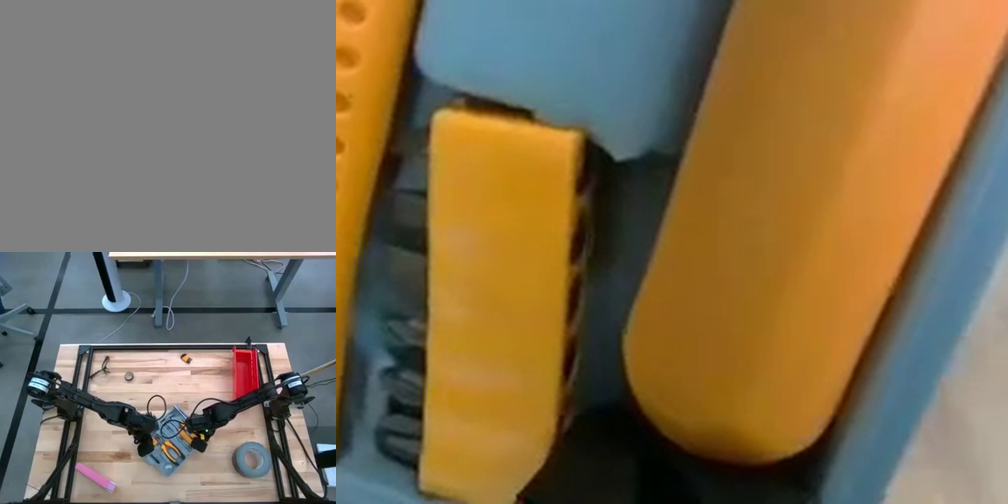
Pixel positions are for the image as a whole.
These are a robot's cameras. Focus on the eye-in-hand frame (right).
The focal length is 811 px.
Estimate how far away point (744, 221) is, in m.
0.076
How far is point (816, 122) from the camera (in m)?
0.072
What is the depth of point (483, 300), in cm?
9.4
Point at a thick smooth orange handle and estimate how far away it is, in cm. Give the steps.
Position in the image: (833, 159)
Endpoints: (710, 80), (945, 182)
Size in pixels = sqrt((945 - 710)**2 + (182 - 80)**2) = 256 px
True size ~ 2.4 cm
Depth = focal length * true size / size in pixels = 811 * 2.4 / 256 = 7.6 cm
